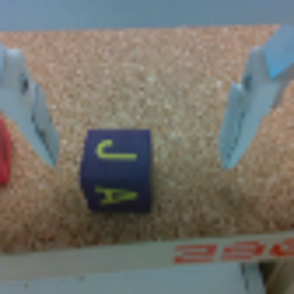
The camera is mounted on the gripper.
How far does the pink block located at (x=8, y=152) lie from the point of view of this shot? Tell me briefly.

That's 221 mm.

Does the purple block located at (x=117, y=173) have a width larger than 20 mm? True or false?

True.

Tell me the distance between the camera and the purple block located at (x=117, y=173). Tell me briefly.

174 mm or so.

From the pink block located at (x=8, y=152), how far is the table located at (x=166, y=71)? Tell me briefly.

126 mm or so.

